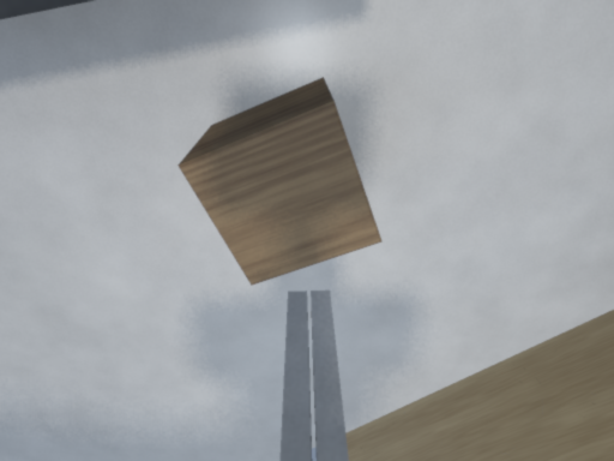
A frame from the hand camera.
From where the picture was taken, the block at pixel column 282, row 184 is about 109 millimeters away.
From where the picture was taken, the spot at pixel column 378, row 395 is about 243 millimeters away.
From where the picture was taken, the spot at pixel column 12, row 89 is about 140 millimeters away.
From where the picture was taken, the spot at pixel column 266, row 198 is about 111 millimeters away.
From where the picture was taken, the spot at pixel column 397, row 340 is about 216 millimeters away.
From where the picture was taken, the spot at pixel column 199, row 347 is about 215 millimeters away.
